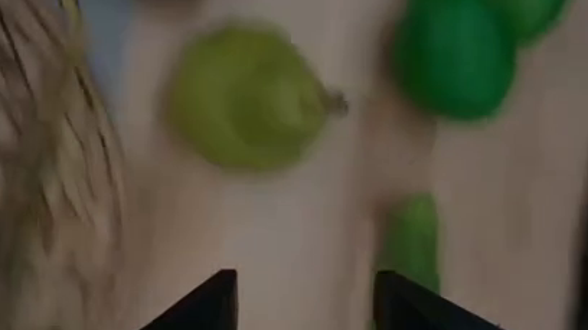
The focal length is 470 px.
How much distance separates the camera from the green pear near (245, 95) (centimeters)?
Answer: 20.6
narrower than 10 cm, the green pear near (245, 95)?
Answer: yes
